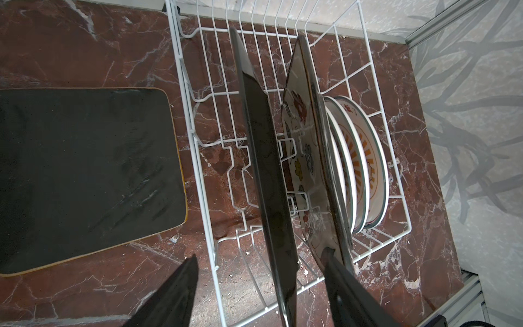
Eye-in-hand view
Along the camera's depth axis, is the upright tines at (x=233, y=156) farther or closer than the outermost square plate at (x=263, y=158)?
farther
to avoid bumping into the upright tines at (x=233, y=156), should the gripper go left or right?
right
Is the outermost square plate at (x=263, y=158) further than 2 inches from the axis the gripper points along? Answer yes or no.
no
